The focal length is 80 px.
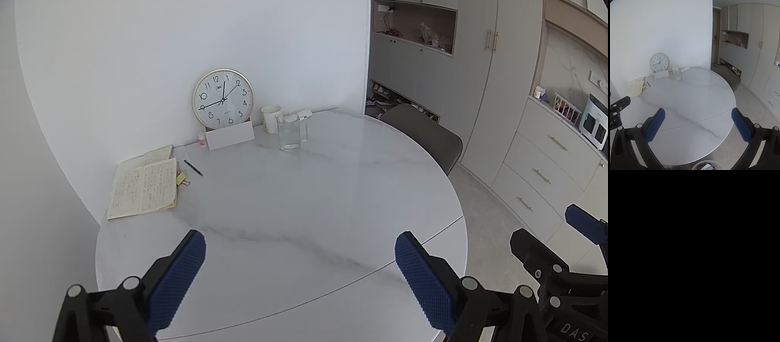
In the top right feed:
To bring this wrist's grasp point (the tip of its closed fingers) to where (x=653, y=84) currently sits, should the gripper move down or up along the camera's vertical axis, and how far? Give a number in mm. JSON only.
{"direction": "up", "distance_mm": 42}

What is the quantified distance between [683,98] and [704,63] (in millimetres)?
716

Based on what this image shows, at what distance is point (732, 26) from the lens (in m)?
1.693

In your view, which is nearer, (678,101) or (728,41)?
(678,101)

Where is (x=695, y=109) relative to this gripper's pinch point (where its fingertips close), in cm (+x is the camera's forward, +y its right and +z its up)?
(44.8, -0.2, -14.1)

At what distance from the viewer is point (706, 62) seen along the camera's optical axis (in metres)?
1.189

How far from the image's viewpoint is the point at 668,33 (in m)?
0.777

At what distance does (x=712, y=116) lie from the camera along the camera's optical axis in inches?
20.39

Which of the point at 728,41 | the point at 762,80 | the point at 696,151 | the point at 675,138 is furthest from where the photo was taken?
the point at 728,41

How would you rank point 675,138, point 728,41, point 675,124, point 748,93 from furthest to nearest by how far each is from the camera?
point 728,41, point 748,93, point 675,124, point 675,138

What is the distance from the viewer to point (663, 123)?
18.92 inches

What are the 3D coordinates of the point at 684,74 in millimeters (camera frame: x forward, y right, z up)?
(988, -134, 127)

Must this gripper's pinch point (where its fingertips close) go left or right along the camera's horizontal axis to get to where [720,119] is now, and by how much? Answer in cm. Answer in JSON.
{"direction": "right", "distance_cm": 16.5}

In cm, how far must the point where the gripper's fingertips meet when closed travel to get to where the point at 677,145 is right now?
40.3

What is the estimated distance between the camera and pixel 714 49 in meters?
2.802

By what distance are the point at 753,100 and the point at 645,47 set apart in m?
2.266

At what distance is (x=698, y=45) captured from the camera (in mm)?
998

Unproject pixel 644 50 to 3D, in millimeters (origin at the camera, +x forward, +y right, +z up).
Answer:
(781, -623, 430)

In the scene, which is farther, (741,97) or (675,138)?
(741,97)

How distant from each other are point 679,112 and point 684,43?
80.6 cm

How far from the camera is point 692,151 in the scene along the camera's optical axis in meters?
0.332

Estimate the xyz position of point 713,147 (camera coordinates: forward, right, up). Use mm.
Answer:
(345, 98, -354)

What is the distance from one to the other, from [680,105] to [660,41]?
0.768 metres

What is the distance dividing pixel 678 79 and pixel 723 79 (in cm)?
51.4

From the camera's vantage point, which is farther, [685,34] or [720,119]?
[685,34]

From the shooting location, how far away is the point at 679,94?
71.6 cm

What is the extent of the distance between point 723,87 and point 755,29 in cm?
165.3
